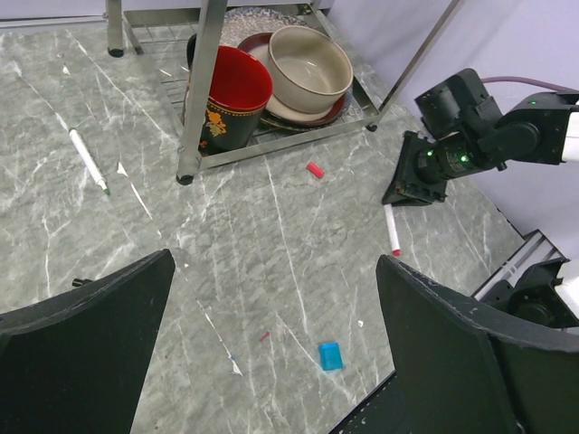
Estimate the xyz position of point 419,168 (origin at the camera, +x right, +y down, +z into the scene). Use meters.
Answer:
(0.188, -0.073, 0.506)

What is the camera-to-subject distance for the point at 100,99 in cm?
52.0

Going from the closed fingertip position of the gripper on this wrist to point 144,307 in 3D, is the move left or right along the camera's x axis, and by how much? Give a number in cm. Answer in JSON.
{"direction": "left", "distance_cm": 4.4}

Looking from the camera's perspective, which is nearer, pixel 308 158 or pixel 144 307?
pixel 144 307

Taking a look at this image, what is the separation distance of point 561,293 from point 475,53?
0.487 metres

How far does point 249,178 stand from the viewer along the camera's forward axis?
53.9cm

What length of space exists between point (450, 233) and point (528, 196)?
224 millimetres

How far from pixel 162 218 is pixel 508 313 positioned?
48.5 cm

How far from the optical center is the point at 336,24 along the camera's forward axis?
2.947ft

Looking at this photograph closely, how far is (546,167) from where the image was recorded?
66.2 centimetres

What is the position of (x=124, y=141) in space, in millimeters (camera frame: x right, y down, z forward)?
(-232, -110, 498)

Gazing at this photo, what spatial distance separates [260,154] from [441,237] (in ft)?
1.127

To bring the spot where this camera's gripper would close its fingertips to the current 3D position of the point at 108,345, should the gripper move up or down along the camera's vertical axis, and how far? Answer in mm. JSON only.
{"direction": "down", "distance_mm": 18}

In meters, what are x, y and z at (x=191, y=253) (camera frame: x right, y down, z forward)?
(-0.124, 0.044, 0.451)

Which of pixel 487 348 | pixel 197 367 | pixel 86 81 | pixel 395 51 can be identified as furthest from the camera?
pixel 395 51

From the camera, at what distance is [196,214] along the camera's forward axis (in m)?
0.480

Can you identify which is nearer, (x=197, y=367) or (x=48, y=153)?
(x=197, y=367)

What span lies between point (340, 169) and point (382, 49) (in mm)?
400

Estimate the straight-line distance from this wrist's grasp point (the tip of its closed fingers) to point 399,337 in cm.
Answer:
5.8

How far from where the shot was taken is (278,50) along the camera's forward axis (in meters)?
0.572

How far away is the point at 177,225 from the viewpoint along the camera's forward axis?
46.4 cm

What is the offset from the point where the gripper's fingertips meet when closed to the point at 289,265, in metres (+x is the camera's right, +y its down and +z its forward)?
(0.007, 0.046, 0.340)

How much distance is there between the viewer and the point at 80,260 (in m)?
0.403

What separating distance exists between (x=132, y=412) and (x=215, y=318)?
1.033ft

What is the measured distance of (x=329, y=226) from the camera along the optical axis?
0.546 m

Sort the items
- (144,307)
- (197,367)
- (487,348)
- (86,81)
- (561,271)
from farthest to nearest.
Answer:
1. (86,81)
2. (561,271)
3. (197,367)
4. (144,307)
5. (487,348)

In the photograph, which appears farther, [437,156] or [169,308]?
[437,156]
